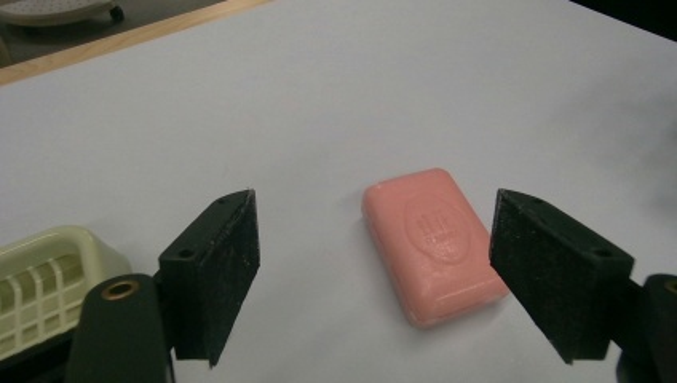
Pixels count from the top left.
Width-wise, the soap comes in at 5.4 centimetres.
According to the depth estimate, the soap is 16.8 centimetres from the camera.
